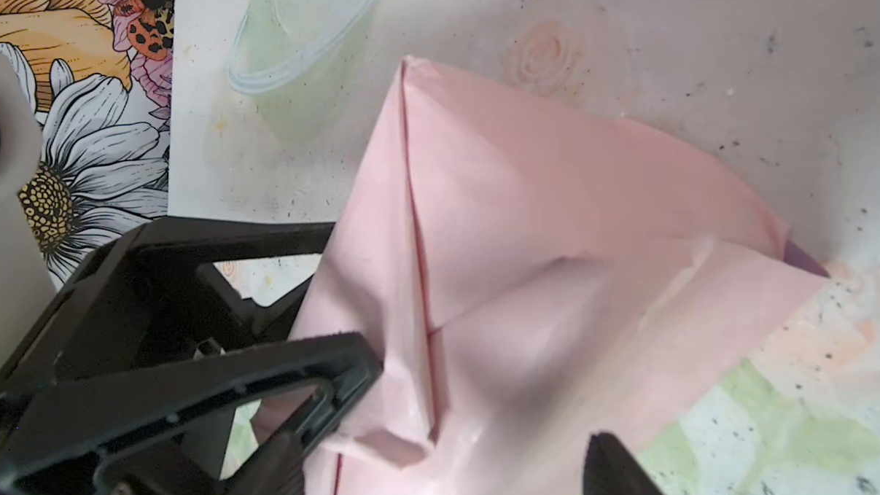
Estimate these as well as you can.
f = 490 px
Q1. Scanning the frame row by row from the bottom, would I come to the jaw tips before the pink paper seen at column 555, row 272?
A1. Yes.

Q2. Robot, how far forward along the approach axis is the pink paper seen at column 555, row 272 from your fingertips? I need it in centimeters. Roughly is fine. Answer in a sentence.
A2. Ignoring sideways offset, the pink paper seen at column 555, row 272 is ahead of the fingertips along the tool axis by 2 centimeters.

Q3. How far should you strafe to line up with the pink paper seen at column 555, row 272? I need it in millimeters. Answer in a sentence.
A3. The off-center distance of the pink paper seen at column 555, row 272 from the gripper centerline is 24 millimeters to the right.

